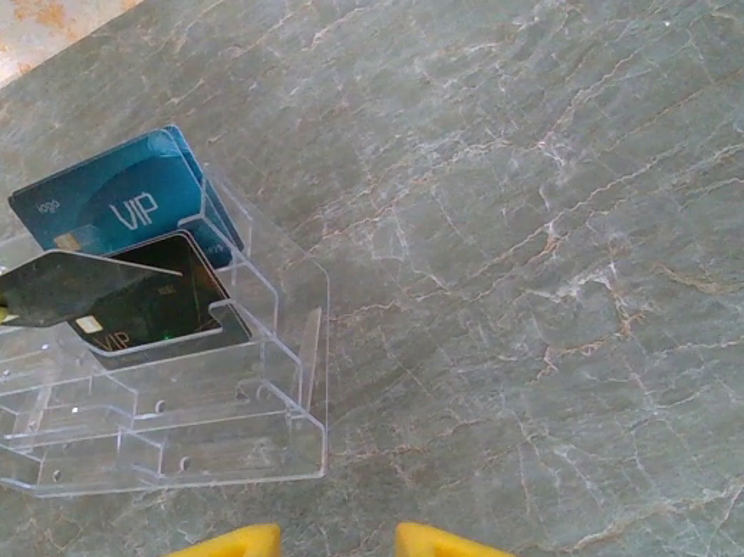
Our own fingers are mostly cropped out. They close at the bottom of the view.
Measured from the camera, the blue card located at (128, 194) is 21.7 cm away.
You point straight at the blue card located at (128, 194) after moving 8.2 cm to the left and 2.8 cm up.
